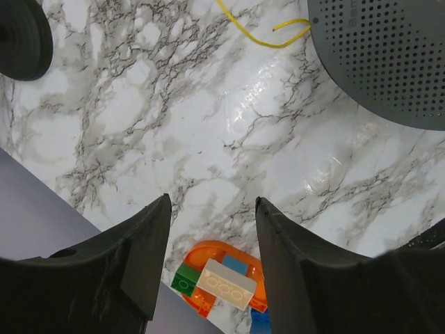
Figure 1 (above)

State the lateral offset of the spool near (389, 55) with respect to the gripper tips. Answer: Right by 11.8 cm
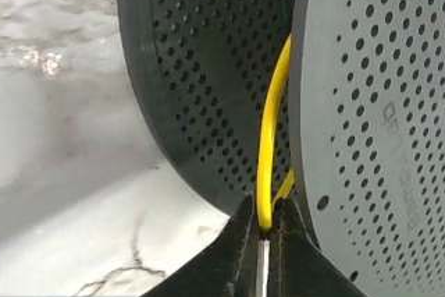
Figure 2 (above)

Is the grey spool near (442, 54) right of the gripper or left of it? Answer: Right
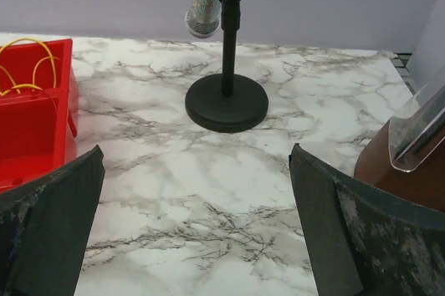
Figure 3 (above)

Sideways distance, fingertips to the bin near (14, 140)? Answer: Left by 21.4 cm
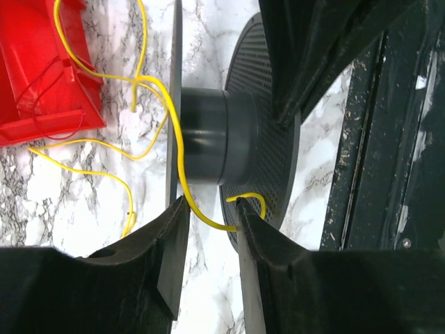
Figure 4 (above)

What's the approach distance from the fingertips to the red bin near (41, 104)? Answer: 18.7 cm
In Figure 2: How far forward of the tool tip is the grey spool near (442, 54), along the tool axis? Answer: 1.6 cm
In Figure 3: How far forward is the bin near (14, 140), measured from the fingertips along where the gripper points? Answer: 13.9 cm
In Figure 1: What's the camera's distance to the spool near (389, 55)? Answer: 18.1 cm
